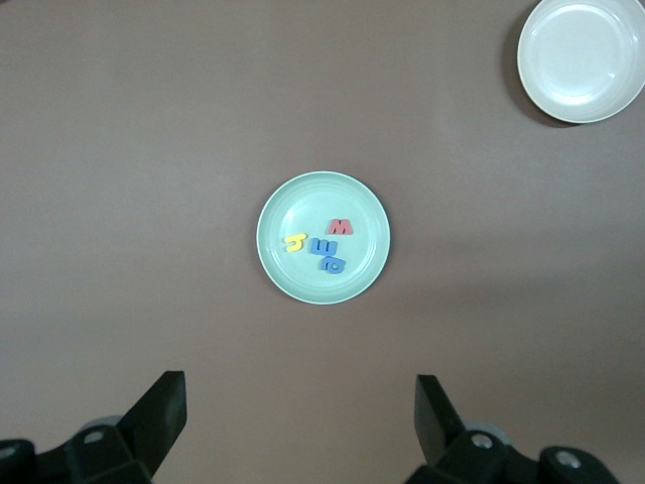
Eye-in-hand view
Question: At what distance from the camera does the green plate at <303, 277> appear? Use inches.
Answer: 24.0

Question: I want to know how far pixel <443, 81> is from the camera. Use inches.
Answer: 23.3

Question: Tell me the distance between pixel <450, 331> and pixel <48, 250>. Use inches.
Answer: 25.7

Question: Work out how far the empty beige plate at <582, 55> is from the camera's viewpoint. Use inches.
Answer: 22.9

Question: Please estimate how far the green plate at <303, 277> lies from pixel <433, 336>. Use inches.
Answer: 9.0

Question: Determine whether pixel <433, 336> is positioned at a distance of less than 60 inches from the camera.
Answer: yes

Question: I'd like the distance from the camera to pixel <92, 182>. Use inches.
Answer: 23.8

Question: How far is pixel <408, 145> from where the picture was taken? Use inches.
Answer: 23.6

